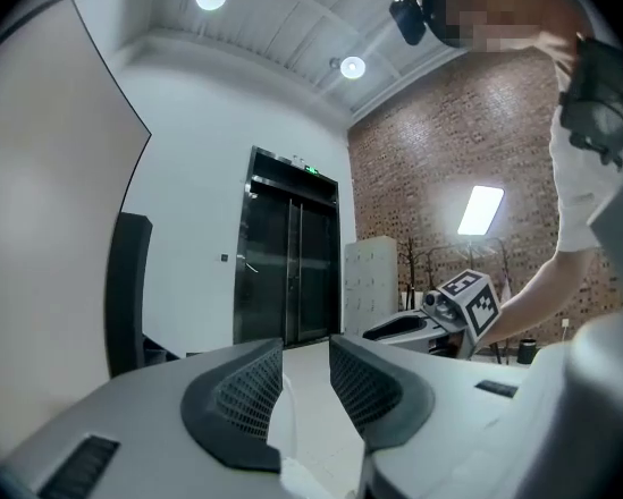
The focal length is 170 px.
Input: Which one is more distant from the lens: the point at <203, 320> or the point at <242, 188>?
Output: The point at <242, 188>
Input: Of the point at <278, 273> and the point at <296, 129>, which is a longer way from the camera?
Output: The point at <296, 129>
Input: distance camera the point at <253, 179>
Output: 8.2 feet
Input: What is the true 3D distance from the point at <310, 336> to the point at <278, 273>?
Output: 4.2 feet
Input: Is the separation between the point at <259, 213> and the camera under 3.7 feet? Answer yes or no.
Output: No
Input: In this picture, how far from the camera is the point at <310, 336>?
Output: 9.4 feet
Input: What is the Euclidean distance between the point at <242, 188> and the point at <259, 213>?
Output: 1.5 feet
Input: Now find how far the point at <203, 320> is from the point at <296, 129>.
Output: 12.6 feet
